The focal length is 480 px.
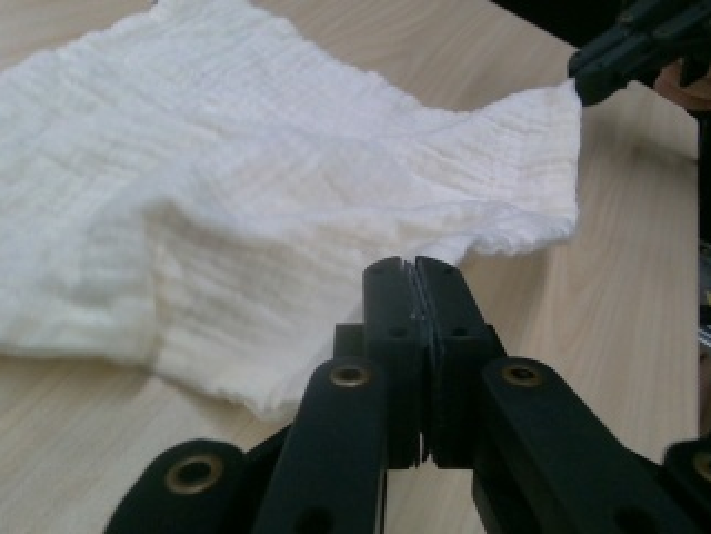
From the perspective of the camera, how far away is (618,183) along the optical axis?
33.3 centimetres

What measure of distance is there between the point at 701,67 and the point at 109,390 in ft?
1.11

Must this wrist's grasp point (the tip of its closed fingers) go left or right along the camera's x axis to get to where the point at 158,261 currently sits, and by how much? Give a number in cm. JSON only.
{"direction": "left", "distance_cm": 7.9}

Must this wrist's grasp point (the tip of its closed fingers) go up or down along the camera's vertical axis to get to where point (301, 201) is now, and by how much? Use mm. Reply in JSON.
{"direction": "up", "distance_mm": 37}

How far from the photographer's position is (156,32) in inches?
11.42

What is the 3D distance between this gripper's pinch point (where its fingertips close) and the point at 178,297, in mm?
93

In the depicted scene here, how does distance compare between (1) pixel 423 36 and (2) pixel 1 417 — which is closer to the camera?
(2) pixel 1 417

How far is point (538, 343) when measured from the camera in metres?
0.22

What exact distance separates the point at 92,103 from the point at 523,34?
390mm

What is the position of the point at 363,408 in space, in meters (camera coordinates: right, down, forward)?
(0.001, 0.019, 0.065)

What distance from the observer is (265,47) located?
0.31m

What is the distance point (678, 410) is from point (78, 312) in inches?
10.11

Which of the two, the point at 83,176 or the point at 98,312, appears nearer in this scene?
the point at 98,312

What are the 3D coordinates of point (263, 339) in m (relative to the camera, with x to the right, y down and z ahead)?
(-0.033, 0.026, 0.173)

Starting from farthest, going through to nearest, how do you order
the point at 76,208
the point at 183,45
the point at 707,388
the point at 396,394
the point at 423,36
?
the point at 423,36, the point at 707,388, the point at 183,45, the point at 76,208, the point at 396,394

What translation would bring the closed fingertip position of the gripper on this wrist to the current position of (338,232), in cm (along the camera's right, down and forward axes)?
(-1.7, -2.0, 6.6)

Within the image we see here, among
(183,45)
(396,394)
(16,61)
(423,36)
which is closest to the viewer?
(396,394)

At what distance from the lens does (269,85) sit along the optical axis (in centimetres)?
28.8

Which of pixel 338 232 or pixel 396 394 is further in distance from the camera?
pixel 338 232

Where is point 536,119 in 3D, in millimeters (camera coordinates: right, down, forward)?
(94, -76, 247)

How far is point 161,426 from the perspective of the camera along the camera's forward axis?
0.514ft

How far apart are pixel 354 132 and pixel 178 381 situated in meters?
0.17

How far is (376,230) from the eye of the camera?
179mm

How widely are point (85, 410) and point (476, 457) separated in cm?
13.1

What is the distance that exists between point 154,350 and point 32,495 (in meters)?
0.05

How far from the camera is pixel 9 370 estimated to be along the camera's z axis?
154 millimetres

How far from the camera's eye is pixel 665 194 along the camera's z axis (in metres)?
0.34
